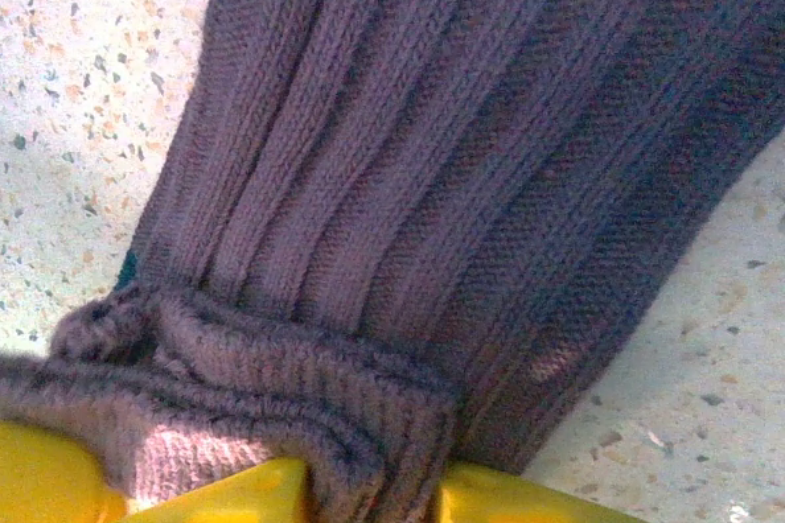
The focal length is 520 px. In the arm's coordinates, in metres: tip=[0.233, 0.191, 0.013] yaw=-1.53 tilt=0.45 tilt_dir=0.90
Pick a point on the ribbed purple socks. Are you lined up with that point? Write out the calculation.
Ribbed purple socks: at (375, 233)
Going straight down, the gripper lands at: (371, 482)
Offset right in the image ≈ 0.001 m
Offset up in the image ≈ 0.045 m
Image right, in the arm's axes = (cos(yaw), sin(yaw)) = (cos(-1.53), sin(-1.53)) = (0.041, -0.999)
Image up, in the arm's axes = (-sin(yaw), cos(yaw)) = (0.999, 0.041)
Move = offset right × image right + offset up × image up = 0.001 × (0.041, -0.999) + 0.045 × (0.999, 0.041) = (0.045, 0.001) m
Target = tip + move = (0.233, 0.191) + (0.045, 0.001) = (0.278, 0.192) m
Distance to move = √(0.045² + 0.001²) = 0.045 m
Lined up (within 0.02 m)? 0.045 ≥ 0.02, so no
